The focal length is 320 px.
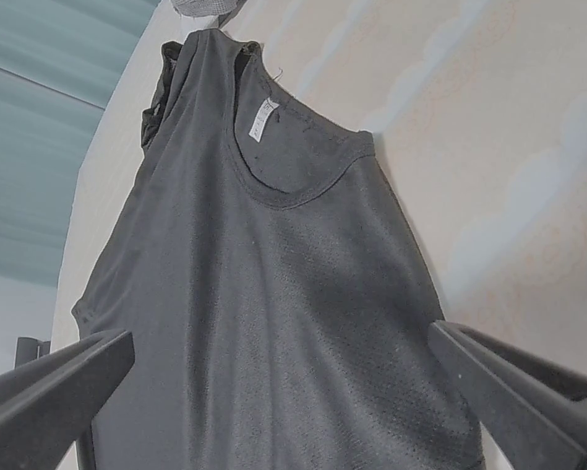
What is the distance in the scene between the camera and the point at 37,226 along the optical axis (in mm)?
1809

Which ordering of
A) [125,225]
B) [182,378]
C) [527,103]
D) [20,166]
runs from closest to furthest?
[527,103], [182,378], [125,225], [20,166]

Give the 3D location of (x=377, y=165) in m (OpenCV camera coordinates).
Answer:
(0.038, -0.031, 0.142)

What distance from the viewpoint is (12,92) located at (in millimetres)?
1144

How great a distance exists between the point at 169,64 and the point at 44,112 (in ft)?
4.995

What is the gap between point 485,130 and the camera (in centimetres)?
11.0

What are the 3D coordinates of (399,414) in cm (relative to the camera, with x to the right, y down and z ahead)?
(4.0, 6.8, 11.3)

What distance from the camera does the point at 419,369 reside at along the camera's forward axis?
4.44 inches

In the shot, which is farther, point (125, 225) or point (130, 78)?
point (130, 78)

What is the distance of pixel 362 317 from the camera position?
13.5cm

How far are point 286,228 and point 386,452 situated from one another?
0.118 m

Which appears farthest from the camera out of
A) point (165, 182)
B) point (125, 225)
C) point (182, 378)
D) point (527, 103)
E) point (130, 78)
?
point (130, 78)

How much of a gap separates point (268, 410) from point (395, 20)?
0.727 ft

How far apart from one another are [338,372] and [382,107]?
125 mm

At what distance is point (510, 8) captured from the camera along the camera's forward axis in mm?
101

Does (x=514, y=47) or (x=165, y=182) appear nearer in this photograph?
(x=514, y=47)

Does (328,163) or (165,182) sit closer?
(328,163)

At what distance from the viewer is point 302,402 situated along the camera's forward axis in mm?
145

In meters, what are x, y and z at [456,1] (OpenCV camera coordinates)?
(0.083, -0.110, 0.121)

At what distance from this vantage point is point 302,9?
0.717ft

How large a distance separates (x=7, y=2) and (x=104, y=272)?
1473 millimetres

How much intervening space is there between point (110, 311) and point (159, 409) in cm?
21.4

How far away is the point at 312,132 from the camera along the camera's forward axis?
0.600 feet
